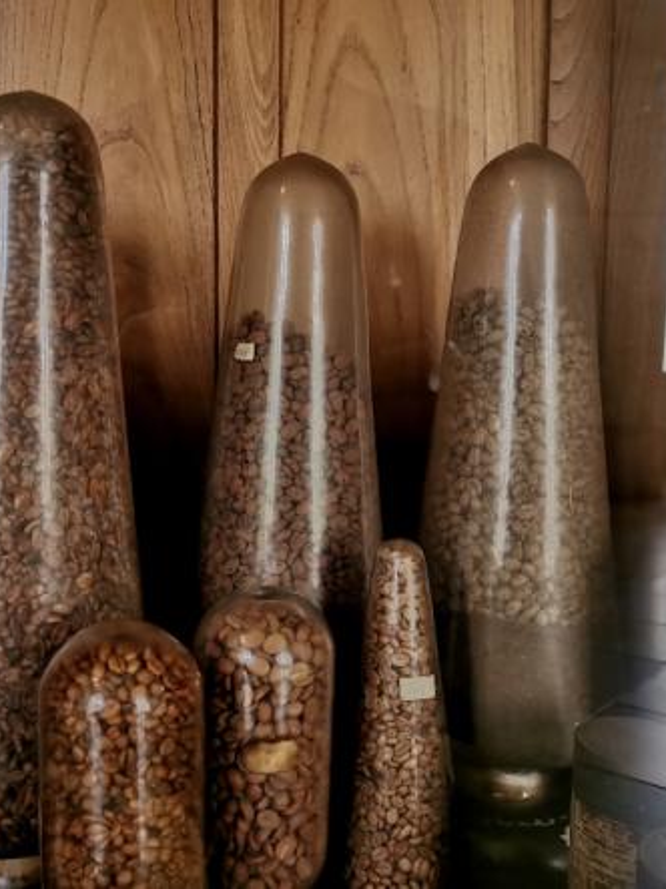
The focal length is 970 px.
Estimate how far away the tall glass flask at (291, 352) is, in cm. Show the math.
Endpoints: (291, 153), (291, 591)
Actual size ≈ 28.8 cm
Size in pixels = 591 - 153 = 438 px
Depth = focal length × actual size / size in pixels = 970 × 28.8 / 438 = 63.8 cm
